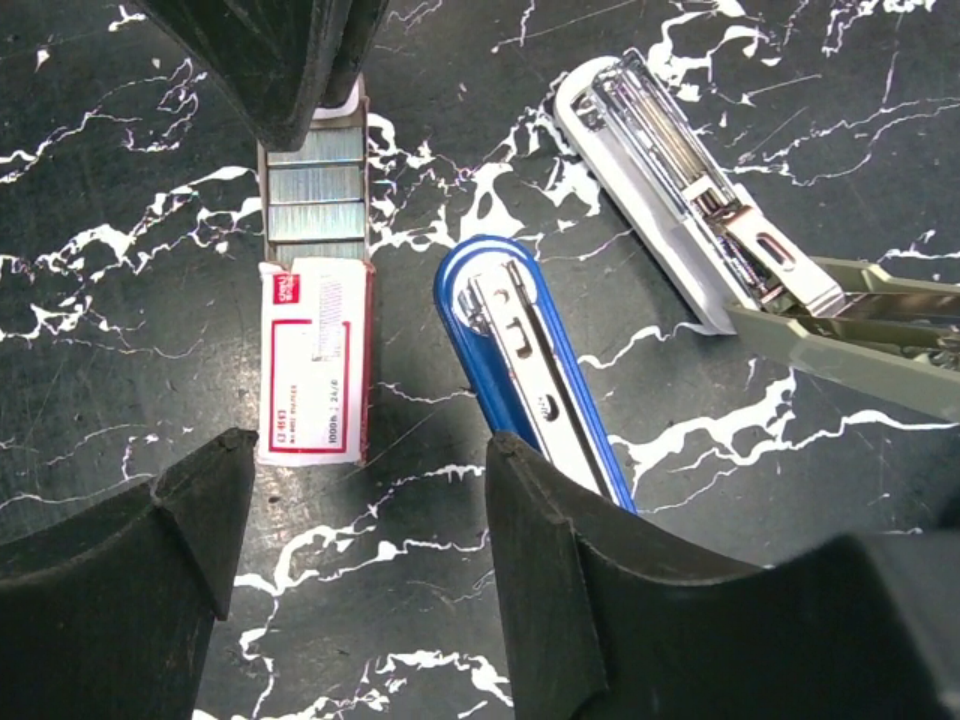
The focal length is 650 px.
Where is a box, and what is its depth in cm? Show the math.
Location: (315, 293)
Endpoints: (313, 464), (316, 259)
Size in pixels = √((316 − 313)² + (464 − 259)²) = 205 px
Actual size ≈ 6.6 cm
Depth = focal length × actual size / size in pixels = 650 × 6.6 / 205 = 20.9 cm
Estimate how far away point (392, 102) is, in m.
0.232
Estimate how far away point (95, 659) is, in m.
0.071
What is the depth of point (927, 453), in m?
0.223
